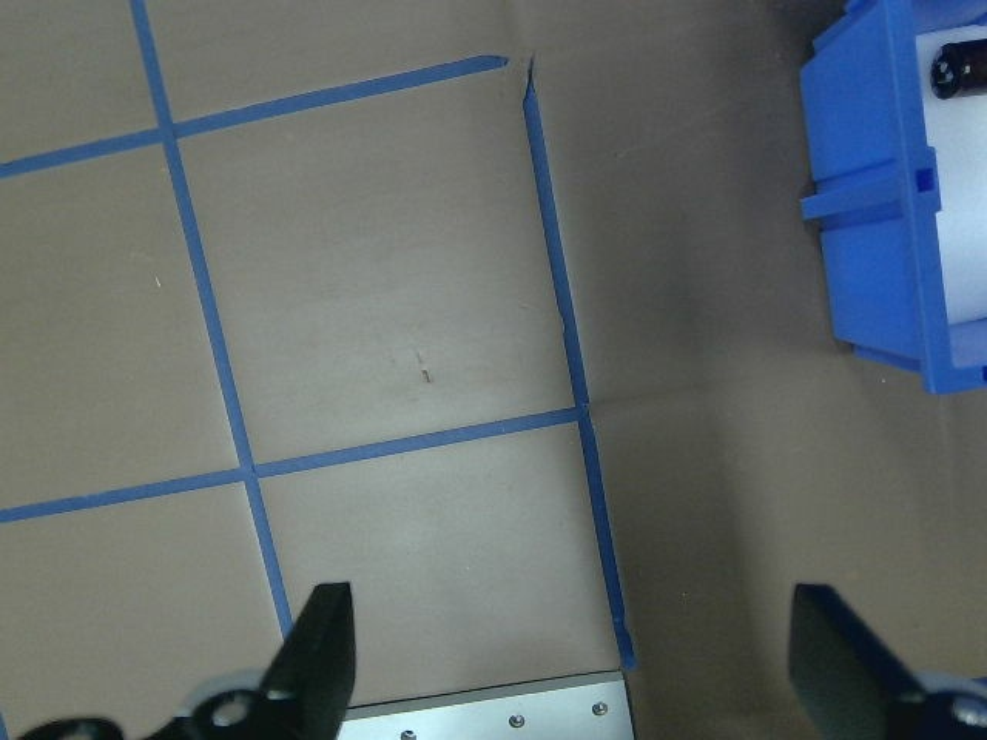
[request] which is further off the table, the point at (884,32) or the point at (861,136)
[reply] point at (884,32)
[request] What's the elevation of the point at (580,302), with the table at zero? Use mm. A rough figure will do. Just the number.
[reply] 0
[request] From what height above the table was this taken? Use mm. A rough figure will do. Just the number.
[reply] 488
